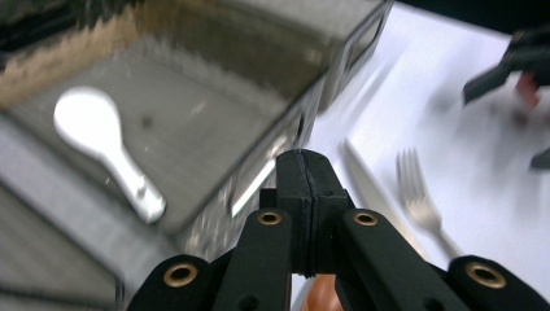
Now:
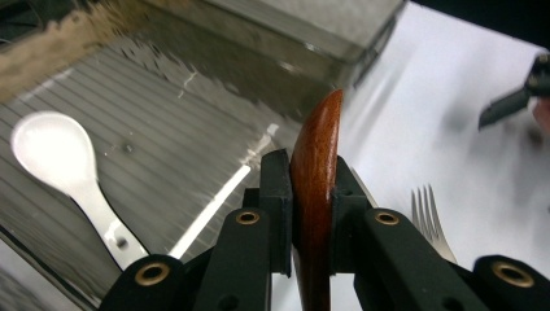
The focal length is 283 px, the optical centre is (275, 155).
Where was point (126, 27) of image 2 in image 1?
[149, 23]
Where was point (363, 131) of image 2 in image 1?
[356, 112]
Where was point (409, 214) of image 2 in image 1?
[395, 180]
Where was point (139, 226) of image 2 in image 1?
[158, 183]
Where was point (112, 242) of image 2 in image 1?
[136, 192]
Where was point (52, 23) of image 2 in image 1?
[88, 21]
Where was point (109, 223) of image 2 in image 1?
[134, 178]
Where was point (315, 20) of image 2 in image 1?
[315, 20]
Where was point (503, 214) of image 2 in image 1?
[482, 182]
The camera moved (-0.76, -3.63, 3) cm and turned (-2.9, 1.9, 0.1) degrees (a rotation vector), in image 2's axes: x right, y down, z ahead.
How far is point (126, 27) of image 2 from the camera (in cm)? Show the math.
In image 1: (149, 23)
Lens distortion: small
With the camera's turn undone = (149, 23) rotated by (2.9, -1.9, -0.1) degrees = (134, 3)
Disparity in y = 3 - 27 = -24 px
Pixels from centre = 3 - 155 = -152 px
Depth = (focal length * move down - pixels from centre * move ahead) / disparity = (283 * (-3.63) - (-152) * 3) / (-24) = (-1027.29 - (-456)) / (-24) = -571.29 / (-24) = 23.8 cm
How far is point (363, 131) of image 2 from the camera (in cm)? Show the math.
In image 1: (356, 112)
Lens distortion: small
With the camera's turn undone = (356, 112) rotated by (2.9, -1.9, -0.1) degrees = (347, 98)
Disparity in y = 98 - 131 = -33 px
Pixels from centre = 98 - 155 = -57 px
Depth = (focal length * move down - pixels from centre * move ahead) / disparity = (283 * (-3.63) - (-57) * 3) / (-33) = (-1027.29 - (-171)) / (-33) = -856.29 / (-33) = 25.9 cm
